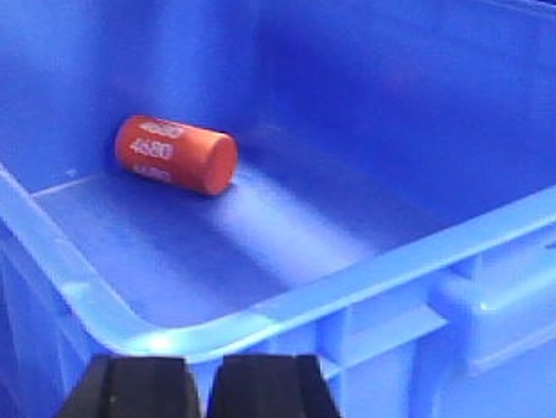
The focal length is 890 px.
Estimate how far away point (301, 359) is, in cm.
10.8
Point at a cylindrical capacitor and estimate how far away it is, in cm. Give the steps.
Position in the image: (162, 150)
Endpoints: (117, 136), (233, 169)
Span in the image = sqrt((233 - 117)^2 + (169 - 136)^2) = 121 px
Physical span ≈ 9.2 cm
Depth = focal length * physical span / span in the image = 890 * 9.2 / 121 = 67.7 cm
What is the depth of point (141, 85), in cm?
66.7
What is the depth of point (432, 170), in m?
0.573
